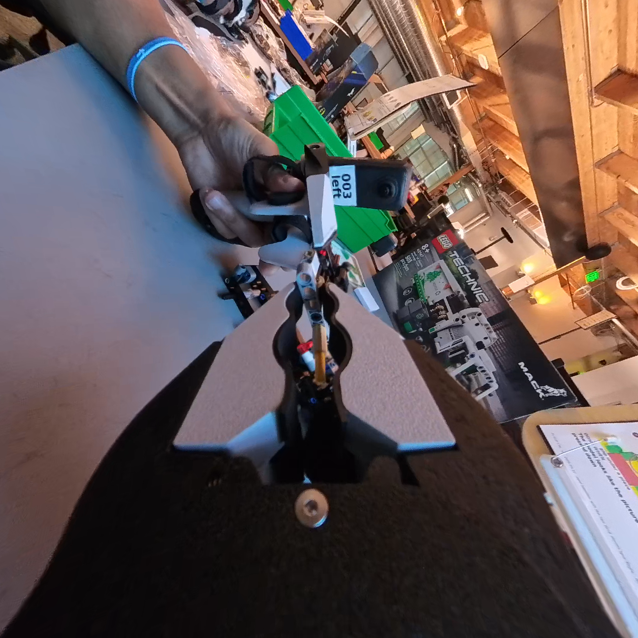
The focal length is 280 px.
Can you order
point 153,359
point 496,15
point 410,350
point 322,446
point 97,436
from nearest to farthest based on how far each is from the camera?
point 410,350 → point 97,436 → point 153,359 → point 322,446 → point 496,15

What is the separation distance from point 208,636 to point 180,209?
0.941 ft

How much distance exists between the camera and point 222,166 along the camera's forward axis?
252 mm

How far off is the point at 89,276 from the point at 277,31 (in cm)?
282.4

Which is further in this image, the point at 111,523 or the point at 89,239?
the point at 89,239

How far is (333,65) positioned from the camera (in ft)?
8.547

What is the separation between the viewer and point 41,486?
0.367 feet

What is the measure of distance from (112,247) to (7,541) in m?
0.158

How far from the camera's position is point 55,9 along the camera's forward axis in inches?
9.52

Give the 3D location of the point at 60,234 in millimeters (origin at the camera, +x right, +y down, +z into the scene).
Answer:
(-155, -51, 165)

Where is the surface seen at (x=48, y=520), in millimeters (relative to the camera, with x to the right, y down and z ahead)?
(-106, 79, 109)

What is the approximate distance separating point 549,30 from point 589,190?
8.791 ft

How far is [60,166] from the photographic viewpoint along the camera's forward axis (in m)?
0.186

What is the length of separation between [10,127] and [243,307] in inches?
7.31

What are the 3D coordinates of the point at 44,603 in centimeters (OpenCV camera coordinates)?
(-4.2, 4.3, 4.2)

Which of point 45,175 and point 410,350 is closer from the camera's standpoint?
point 410,350

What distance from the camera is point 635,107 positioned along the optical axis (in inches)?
123.61

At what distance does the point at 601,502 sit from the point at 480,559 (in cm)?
42.9

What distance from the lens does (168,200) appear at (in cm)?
25.0

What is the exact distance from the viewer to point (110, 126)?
0.240 m

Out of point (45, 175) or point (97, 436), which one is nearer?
point (97, 436)

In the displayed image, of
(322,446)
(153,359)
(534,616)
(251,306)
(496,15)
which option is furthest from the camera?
(496,15)

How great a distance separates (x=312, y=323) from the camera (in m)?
0.144
